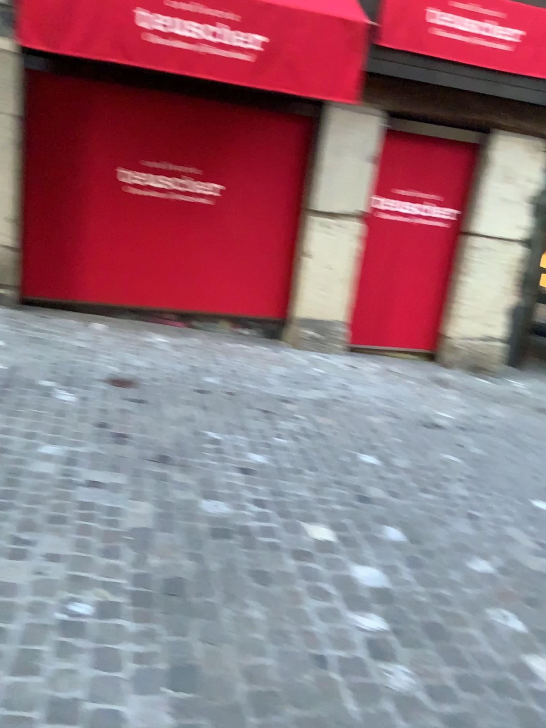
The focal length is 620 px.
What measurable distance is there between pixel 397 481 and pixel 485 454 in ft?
3.28

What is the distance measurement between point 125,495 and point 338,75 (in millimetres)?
3387

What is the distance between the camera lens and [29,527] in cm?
225

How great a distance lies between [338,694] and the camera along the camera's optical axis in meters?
1.75

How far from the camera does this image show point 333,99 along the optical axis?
4.50 metres

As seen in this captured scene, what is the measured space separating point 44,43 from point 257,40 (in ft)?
4.63

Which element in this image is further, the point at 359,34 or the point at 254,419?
the point at 359,34

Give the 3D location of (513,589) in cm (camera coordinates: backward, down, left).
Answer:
(-251, 91, -97)

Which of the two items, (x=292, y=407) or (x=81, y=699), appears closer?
(x=81, y=699)

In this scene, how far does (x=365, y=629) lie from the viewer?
81.0 inches

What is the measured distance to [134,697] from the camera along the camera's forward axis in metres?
1.59

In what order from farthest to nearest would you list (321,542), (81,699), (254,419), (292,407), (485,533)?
(292,407), (254,419), (485,533), (321,542), (81,699)

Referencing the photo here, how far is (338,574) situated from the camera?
2.36 m

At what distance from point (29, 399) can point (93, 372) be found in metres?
0.68

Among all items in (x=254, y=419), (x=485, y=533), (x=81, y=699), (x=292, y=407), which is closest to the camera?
(x=81, y=699)

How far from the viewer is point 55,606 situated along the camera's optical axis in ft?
6.12

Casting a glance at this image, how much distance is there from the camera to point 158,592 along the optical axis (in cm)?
204

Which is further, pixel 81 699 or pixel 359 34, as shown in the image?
pixel 359 34

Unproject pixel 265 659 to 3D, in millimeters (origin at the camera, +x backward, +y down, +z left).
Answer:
(-1828, 866, 21)

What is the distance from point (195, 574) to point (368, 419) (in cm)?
232

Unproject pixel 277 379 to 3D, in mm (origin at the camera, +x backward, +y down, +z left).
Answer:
(-4826, 117, -36)

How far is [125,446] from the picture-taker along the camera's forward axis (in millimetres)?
3132

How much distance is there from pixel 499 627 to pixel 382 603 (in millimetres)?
425
